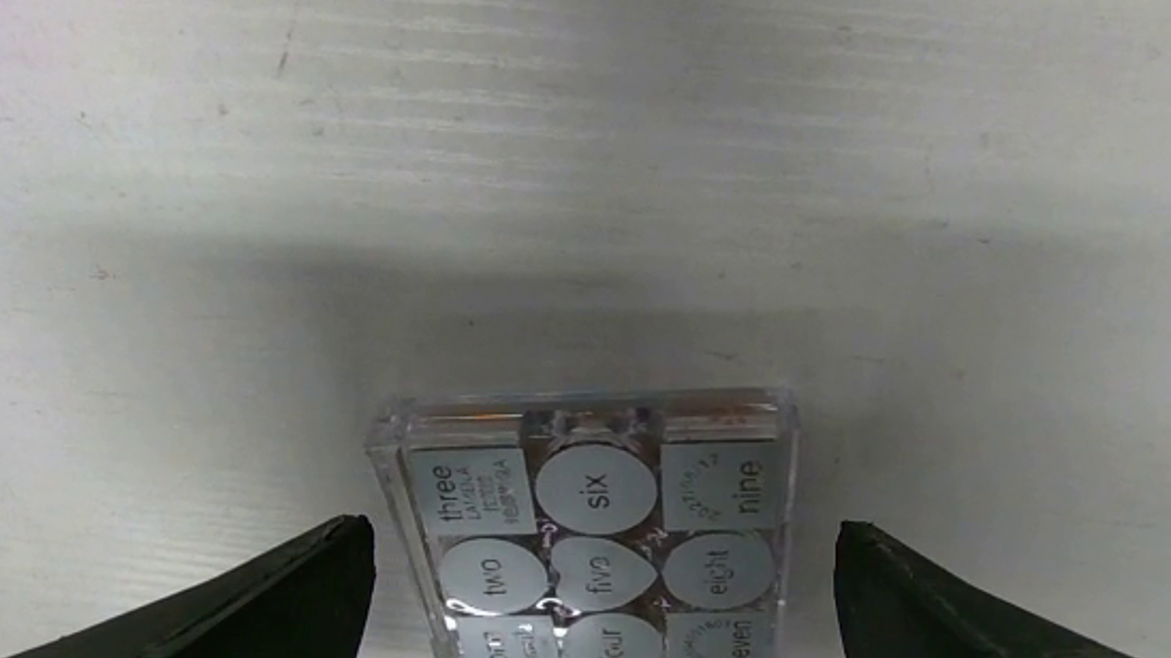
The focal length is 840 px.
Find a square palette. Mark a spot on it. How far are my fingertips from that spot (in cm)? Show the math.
Where the fingertips would meet: at (599, 538), depth ~ 14.9 cm
Square palette: at (595, 537), depth ~ 14.2 cm
Ahead = object depth - fingertip depth = 14.2 - 14.9 = -0.7 cm
Right of the fingertips ~ 0.0 cm
Down from the fingertips ~ -0.1 cm
Total distance = sqrt(ahead**2 + right**2 + down**2) = sqrt((-0.7)**2 + 0.0**2 + (-0.1)**2) = 0.7 cm
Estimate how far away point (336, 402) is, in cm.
14.4
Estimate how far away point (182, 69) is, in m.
0.111
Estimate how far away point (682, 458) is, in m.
0.131
